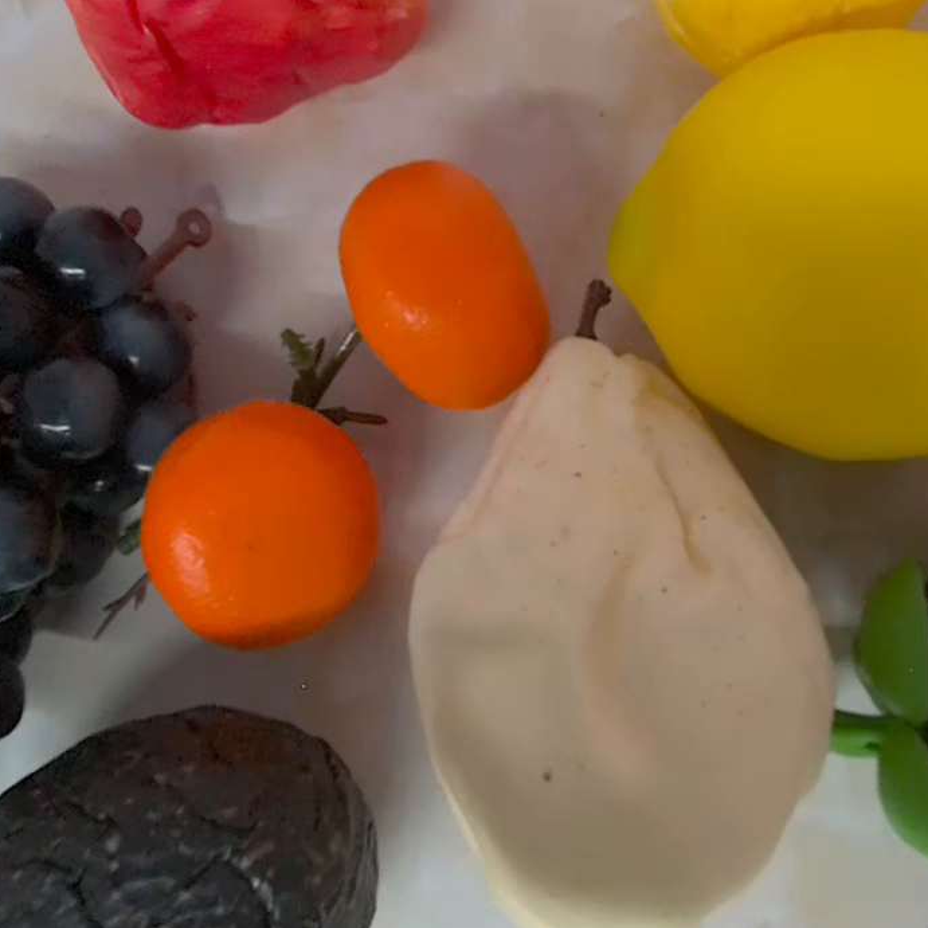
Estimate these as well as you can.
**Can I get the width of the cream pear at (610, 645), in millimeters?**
My estimate is 58mm.

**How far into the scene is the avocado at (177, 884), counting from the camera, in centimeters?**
About 13.0cm.

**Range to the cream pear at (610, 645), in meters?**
Approximately 0.120m.

